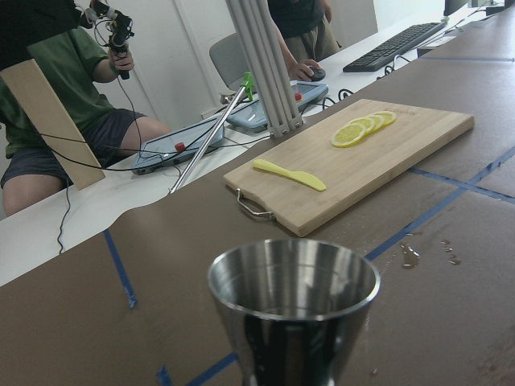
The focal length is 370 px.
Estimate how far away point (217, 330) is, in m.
0.383
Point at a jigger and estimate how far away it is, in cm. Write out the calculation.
Location: (282, 341)
Edge pixels: (218, 312), (366, 312)
Size in the image = 366 - 218 = 148 px
Actual size ≈ 7.5 cm
Distance = focal length · actual size / size in the image = 370 · 7.5 / 148 = 18.8 cm
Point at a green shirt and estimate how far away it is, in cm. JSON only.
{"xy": [68, 56], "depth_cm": 144.1}
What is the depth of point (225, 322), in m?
0.195
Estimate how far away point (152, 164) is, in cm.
109.7
